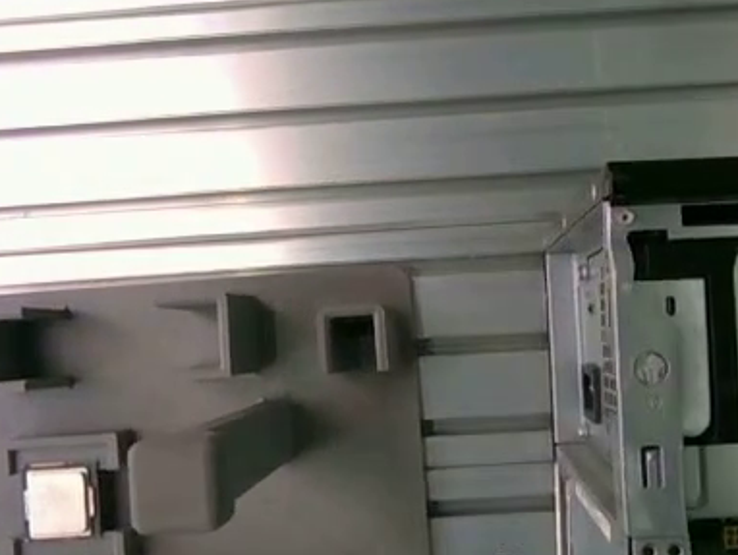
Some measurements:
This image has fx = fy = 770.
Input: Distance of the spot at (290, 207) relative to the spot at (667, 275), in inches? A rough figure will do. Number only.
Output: 9
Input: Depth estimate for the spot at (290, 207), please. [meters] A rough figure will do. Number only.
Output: 0.39
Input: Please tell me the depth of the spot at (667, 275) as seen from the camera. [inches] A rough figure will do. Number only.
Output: 8
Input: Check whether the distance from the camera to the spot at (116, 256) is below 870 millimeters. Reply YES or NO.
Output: YES
